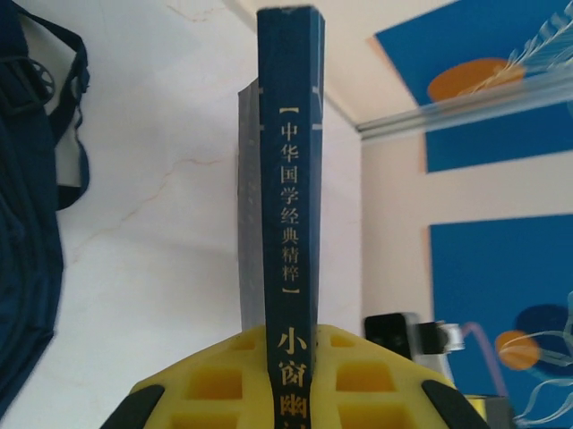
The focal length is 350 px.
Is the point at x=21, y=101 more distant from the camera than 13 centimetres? yes
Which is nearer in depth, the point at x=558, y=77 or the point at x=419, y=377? the point at x=419, y=377
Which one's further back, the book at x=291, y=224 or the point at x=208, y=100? the point at x=208, y=100
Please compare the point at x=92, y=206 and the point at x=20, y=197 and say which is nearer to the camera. the point at x=20, y=197
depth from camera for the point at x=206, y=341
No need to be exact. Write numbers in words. thirty-eight centimetres
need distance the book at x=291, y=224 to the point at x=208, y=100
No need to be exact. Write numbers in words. forty centimetres
